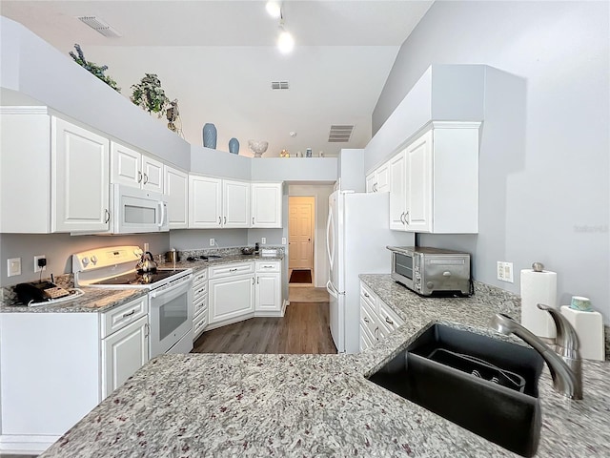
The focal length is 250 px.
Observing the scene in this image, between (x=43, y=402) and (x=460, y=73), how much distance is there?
11.0 ft

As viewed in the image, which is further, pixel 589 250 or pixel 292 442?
pixel 589 250

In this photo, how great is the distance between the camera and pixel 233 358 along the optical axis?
37.1 inches

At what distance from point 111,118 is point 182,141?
123cm

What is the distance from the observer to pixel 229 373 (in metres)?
0.83

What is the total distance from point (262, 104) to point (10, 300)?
3596 mm

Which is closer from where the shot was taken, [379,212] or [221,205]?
[379,212]

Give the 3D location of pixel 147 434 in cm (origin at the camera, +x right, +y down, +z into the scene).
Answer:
(-36, 47, 57)

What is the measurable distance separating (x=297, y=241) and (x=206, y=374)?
6.65m

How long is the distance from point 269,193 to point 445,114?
293cm

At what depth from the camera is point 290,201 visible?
721 cm

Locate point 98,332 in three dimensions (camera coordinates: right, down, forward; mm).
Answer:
(-1277, 640, 1547)

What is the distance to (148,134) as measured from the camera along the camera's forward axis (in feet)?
8.24

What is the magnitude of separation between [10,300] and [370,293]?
2.53 m

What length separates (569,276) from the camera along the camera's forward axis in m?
1.14

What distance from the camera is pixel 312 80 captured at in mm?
3549

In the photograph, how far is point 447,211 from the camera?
5.63 feet

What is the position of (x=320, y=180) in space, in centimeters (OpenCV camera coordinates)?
(27, -82, 429)

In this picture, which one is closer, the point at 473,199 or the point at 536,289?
the point at 536,289

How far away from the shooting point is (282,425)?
59 cm

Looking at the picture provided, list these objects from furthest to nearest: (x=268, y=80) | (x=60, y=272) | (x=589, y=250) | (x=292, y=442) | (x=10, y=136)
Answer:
(x=268, y=80) > (x=60, y=272) > (x=10, y=136) > (x=589, y=250) > (x=292, y=442)

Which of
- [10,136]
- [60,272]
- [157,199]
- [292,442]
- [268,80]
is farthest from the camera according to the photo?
[268,80]

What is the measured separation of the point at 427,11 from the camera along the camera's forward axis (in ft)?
7.90
